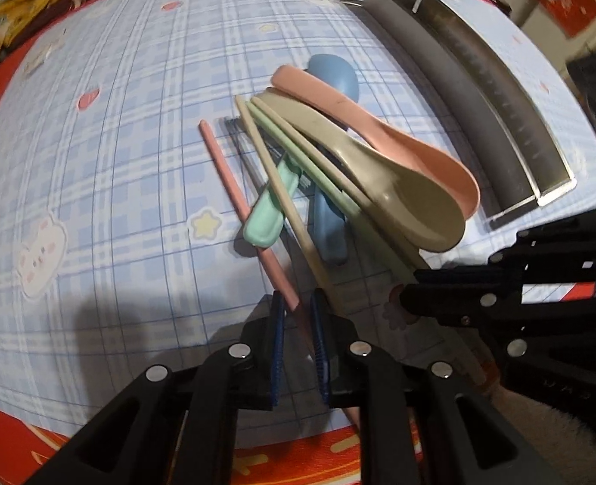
### camera-to-spot at [388, 265] minus camera-to-spot at [496, 318] in cm? Format: JSON
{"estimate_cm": 5.7}

### From where the camera stands, is the spot at [414, 223] or the spot at [119, 80] closer? Format: JSON
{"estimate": "spot at [414, 223]"}

### distance camera the spot at [112, 84]
Give it in cm. Format: JSON
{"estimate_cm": 15.6}

### Tell me the distance from the viewpoint to the spot at [428, 95]. Give it in cm. Format: JSON
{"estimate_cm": 17.6}

### So how far is the spot at [496, 318] from the spot at [225, 23] in cm? Format: JSON
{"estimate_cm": 29.5}

### The spot at [225, 23] is less than 10 centimetres from camera, true? Format: JSON
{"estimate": false}

### Please give distance of the spot at [414, 223] from the spot at [119, 80]. Give it in cm. Format: JSON
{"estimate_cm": 25.2}

